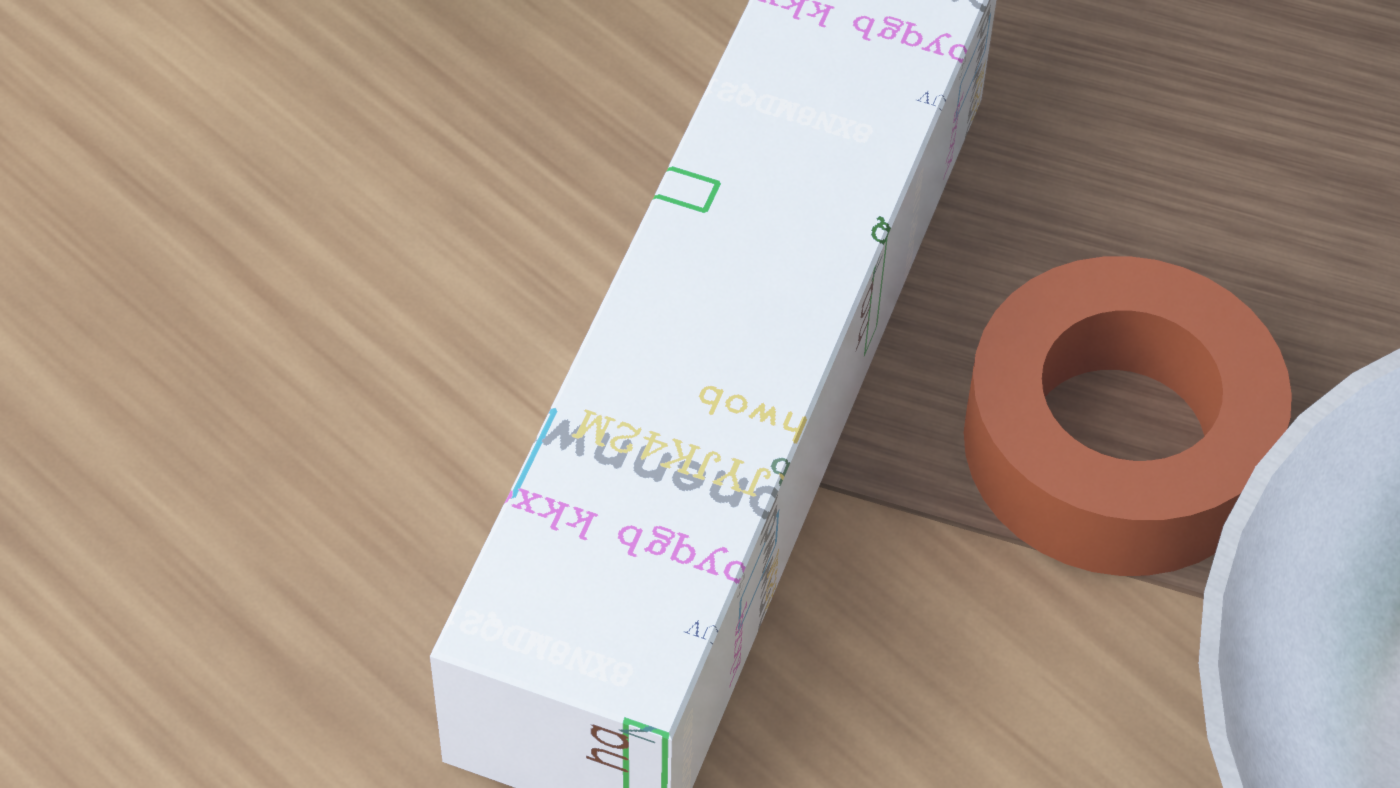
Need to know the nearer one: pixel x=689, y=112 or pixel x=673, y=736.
pixel x=673, y=736
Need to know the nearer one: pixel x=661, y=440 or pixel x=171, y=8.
pixel x=661, y=440
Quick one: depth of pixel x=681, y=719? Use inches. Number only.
18.5
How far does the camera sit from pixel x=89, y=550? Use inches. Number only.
20.8
